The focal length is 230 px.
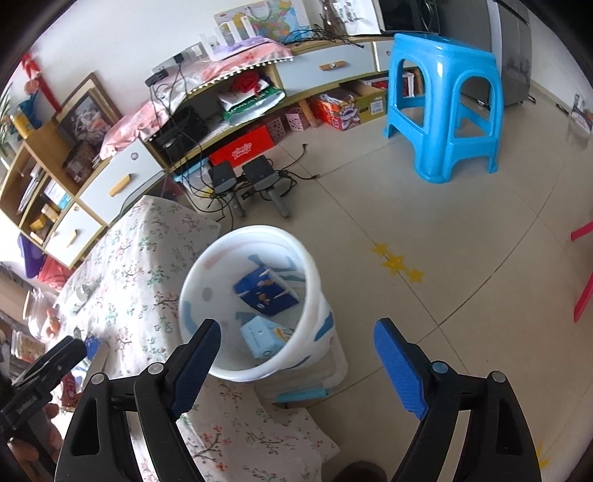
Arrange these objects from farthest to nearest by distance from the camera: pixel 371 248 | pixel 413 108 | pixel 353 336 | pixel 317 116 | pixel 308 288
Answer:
1. pixel 317 116
2. pixel 413 108
3. pixel 371 248
4. pixel 353 336
5. pixel 308 288

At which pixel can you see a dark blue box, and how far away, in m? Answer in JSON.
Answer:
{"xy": [265, 291], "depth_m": 0.372}

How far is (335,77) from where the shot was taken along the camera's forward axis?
2.399ft

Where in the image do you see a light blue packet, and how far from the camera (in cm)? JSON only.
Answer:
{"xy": [261, 336], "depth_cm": 28.4}

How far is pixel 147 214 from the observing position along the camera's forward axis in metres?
0.394

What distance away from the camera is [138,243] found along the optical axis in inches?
13.68

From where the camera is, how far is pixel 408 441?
332mm

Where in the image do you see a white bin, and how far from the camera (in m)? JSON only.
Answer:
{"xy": [315, 289], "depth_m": 0.223}

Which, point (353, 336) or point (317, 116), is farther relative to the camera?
point (317, 116)

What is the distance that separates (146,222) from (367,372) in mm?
555

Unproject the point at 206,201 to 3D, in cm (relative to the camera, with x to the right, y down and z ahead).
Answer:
(-36.9, -24.1, 85.6)

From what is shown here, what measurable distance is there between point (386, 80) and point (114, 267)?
1327mm

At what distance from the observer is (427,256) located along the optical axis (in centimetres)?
52.1

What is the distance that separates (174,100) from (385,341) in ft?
2.927

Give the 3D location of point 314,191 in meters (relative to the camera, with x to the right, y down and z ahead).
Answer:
(0.056, -0.232, 0.736)

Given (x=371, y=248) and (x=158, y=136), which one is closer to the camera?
(x=371, y=248)

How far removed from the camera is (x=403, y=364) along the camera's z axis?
7.5 cm

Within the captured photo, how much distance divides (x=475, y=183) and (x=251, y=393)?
87.5 cm

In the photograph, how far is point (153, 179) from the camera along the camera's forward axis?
698mm

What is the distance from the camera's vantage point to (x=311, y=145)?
87.9 cm

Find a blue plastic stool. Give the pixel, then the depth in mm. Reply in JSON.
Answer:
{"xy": [445, 104], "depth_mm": 414}
